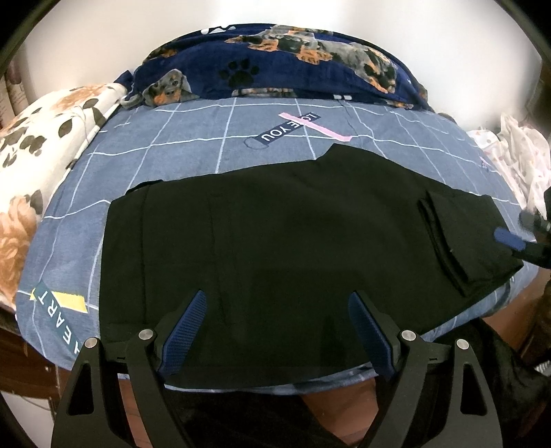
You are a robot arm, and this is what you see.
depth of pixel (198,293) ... 4 inches
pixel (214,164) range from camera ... 10 inches
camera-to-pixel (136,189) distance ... 7 inches
